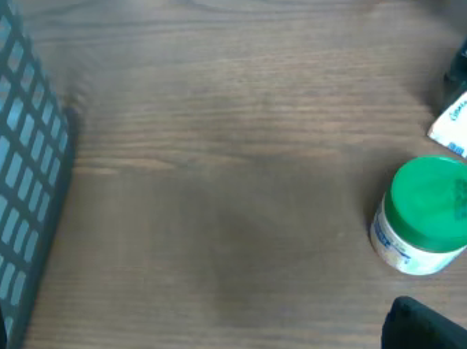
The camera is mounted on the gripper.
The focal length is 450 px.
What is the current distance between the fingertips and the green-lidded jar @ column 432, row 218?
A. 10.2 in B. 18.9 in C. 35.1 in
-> A
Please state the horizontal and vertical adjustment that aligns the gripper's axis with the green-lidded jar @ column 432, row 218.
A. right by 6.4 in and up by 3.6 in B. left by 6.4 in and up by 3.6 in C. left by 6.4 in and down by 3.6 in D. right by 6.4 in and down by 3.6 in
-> D
